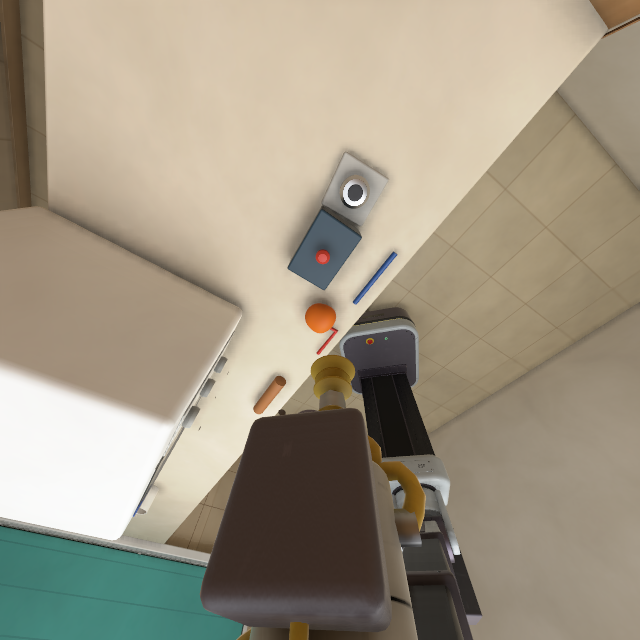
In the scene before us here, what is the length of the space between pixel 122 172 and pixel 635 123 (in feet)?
5.545

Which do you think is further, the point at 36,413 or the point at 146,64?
the point at 146,64

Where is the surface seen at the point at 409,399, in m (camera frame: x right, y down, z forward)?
(0.519, 0.461, 1.364)

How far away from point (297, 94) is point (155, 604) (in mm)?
2650

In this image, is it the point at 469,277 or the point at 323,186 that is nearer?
the point at 323,186

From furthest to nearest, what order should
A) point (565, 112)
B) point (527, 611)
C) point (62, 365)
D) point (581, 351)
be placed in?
1. point (581, 351)
2. point (527, 611)
3. point (565, 112)
4. point (62, 365)

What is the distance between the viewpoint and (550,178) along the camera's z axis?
115.3 centimetres

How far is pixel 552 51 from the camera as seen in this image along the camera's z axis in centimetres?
32.8

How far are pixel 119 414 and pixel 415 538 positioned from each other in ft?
1.209

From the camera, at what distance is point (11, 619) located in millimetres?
1234

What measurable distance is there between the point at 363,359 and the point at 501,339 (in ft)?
3.408

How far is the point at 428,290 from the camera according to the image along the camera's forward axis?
4.925 feet

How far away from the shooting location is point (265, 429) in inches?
2.47

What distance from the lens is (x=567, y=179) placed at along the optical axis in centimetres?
115.2

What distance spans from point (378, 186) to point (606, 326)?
2.151m

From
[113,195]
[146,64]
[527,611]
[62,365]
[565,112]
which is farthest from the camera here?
[527,611]

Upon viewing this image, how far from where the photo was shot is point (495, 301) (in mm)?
1522

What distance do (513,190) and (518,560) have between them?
2110 mm

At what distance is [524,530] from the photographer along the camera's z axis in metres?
1.441

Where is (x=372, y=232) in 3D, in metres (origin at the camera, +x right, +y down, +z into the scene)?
(0.105, -0.174, 0.469)

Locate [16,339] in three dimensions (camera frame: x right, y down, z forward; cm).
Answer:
(-37.3, 2.4, 28.9)

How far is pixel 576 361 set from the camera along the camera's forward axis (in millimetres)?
1609

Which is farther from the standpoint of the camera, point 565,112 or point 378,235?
point 565,112
